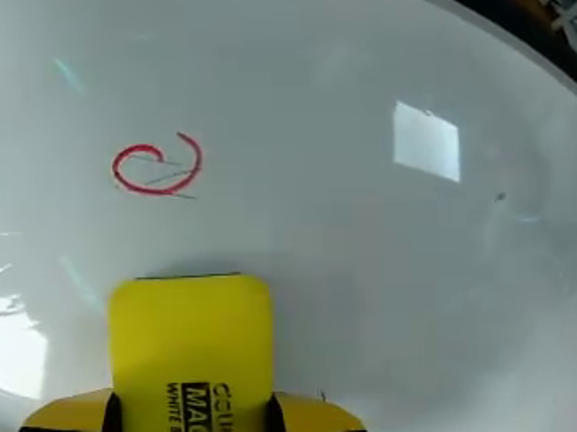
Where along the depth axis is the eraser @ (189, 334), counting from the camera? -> 10.6 centimetres
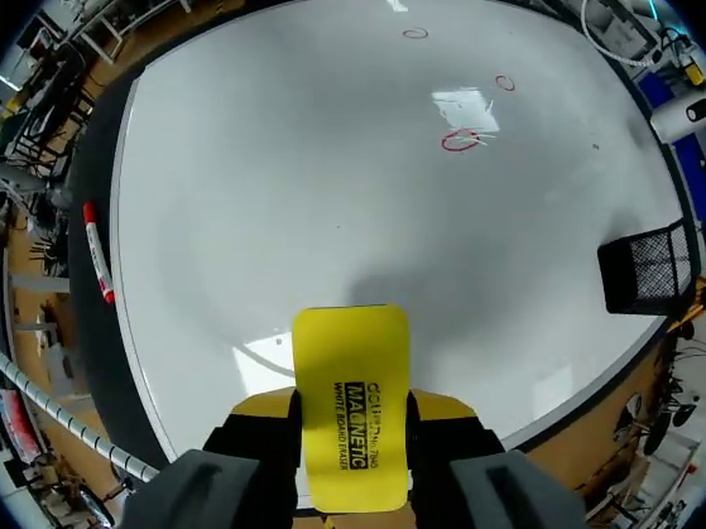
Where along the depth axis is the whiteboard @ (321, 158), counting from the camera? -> 19.6 centimetres
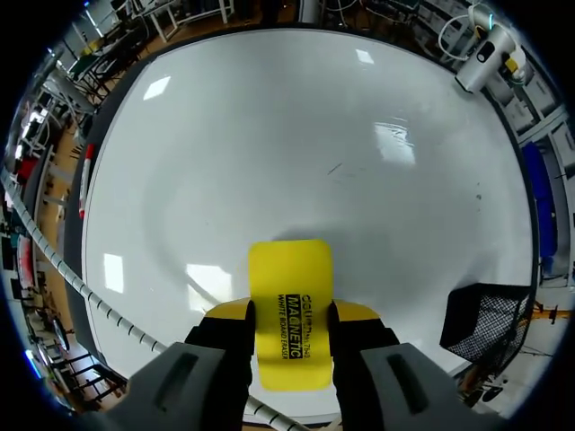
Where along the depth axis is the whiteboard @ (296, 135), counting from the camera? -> 16.8 centimetres
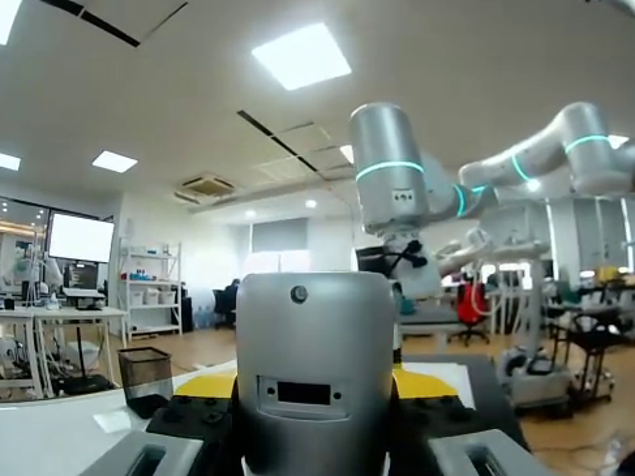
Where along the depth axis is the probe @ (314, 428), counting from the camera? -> 6.9 centimetres
